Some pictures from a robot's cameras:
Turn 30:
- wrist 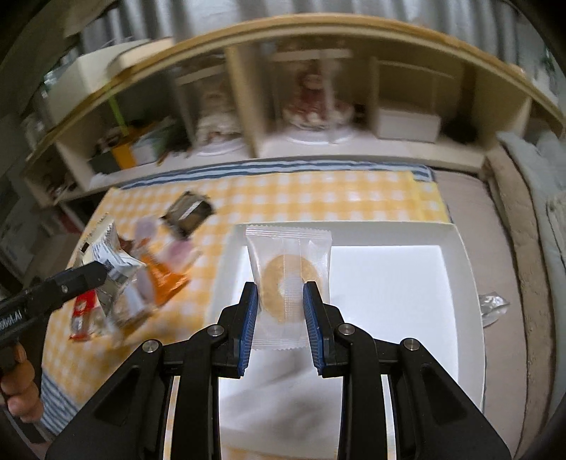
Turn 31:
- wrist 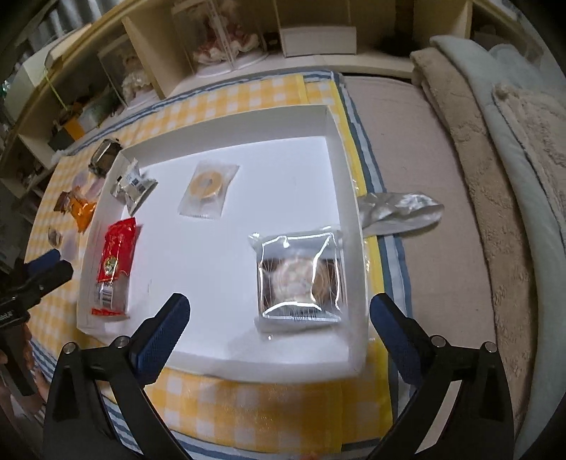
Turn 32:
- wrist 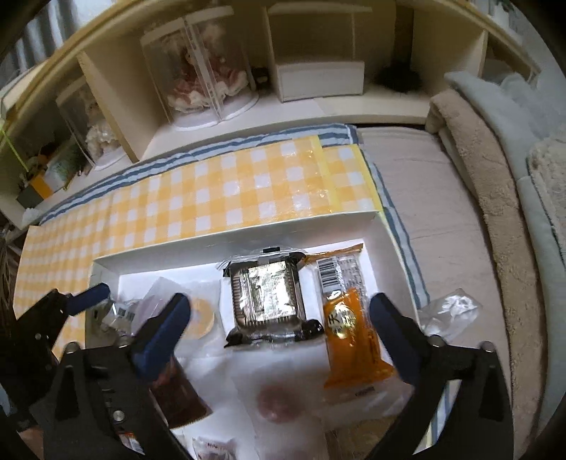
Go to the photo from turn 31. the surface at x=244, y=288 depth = 0.192 m.
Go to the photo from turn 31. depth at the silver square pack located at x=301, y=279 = 0.158 m.
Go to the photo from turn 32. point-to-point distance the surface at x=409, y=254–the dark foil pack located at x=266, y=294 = 0.159 m.
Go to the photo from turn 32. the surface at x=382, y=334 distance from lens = 0.088 m.
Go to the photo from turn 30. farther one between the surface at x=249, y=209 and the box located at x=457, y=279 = The surface at x=249, y=209.
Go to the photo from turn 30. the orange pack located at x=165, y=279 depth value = 0.269 m.
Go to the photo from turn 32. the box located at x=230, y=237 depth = 0.184 m.
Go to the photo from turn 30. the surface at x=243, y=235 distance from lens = 0.285 m.
